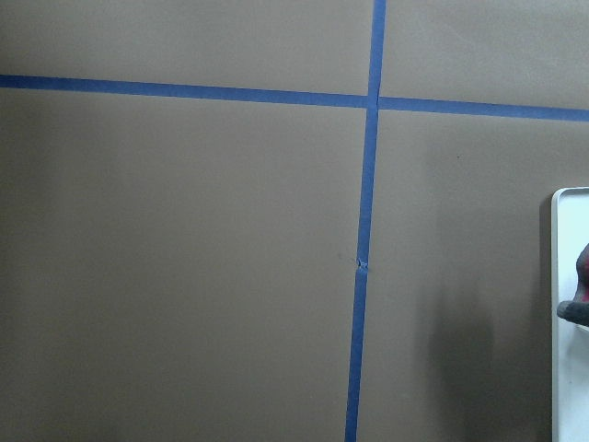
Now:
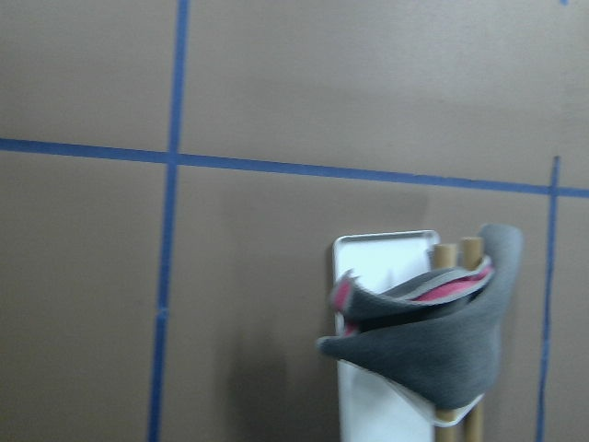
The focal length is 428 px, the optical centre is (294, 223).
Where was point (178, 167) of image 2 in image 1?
[378, 111]
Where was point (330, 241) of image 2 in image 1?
[548, 194]
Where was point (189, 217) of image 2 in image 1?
[390, 167]
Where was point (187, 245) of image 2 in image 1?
[388, 197]
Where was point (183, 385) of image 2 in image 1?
[383, 343]
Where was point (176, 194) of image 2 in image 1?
[377, 142]
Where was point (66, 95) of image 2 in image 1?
[267, 39]
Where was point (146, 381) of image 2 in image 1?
[347, 337]
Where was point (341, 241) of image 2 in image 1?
[562, 194]
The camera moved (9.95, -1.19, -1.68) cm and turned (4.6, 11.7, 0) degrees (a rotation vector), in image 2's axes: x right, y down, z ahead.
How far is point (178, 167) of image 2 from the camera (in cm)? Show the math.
Same point in image 1: (378, 111)
Lens distortion: small
With the camera's turn undone = (378, 111) rotated by (-4.6, -11.7, 0) degrees = (289, 149)
Disparity in x = 289 − 178 = 111 px
Pixels from centre = 289 − 294 = -5 px
Depth = (focal length × move right − pixels from centre × move ahead) / disparity = (428 × 9.95 − (-5) × (-1.68)) / 111 = (4258.6 − 8.4) / 111 = 4250.2 / 111 = 38.3 cm
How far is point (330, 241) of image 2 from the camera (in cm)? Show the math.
Same point in image 1: (548, 194)
Lens distortion: small
With the camera's turn undone = (548, 194) rotated by (-4.6, -11.7, 0) degrees = (441, 230)
Disparity in x = 441 − 330 = 111 px
Pixels from centre = 441 − 294 = 147 px
Depth = (focal length × move right − pixels from centre × move ahead) / disparity = (428 × 9.95 − 147 × (-1.68)) / 111 = (4258.6 − (-246.96)) / 111 = 4505.56 / 111 = 40.6 cm
